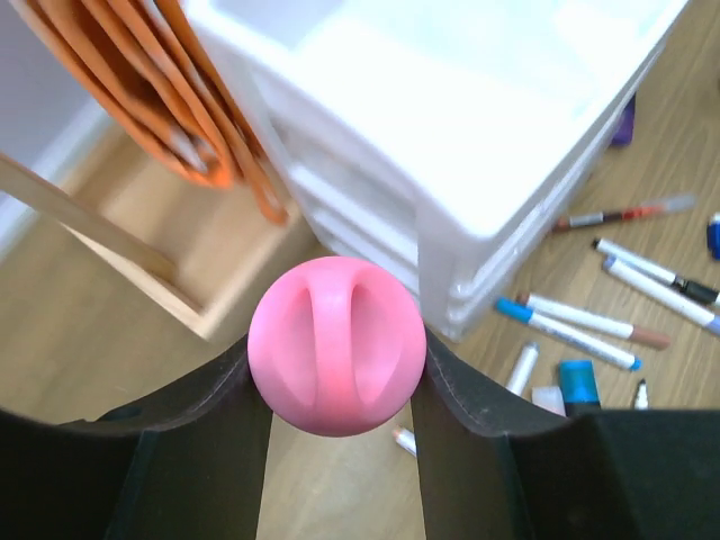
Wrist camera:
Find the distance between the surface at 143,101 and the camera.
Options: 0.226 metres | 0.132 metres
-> 0.226 metres
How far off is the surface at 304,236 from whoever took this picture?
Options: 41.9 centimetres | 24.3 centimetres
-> 41.9 centimetres
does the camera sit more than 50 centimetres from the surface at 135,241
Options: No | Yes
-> No
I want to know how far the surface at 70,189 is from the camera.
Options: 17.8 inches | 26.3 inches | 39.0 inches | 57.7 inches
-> 17.8 inches
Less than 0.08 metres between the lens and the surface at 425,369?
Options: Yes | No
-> No
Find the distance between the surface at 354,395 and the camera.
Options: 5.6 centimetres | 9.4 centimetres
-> 9.4 centimetres
